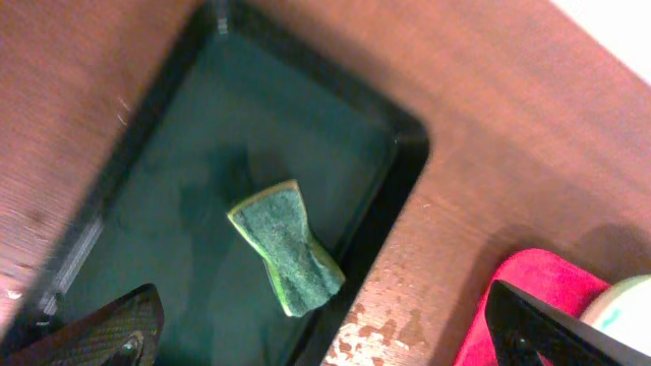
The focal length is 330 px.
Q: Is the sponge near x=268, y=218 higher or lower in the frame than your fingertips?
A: The sponge near x=268, y=218 is higher in the frame.
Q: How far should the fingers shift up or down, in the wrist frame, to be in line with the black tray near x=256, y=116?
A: I'd say 0.8 cm up.
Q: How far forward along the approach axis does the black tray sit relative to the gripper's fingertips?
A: It's 17.6 cm.
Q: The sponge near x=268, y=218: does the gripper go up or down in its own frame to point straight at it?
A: Shift down.
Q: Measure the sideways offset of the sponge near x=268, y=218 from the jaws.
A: Looks like 4.0 cm left.
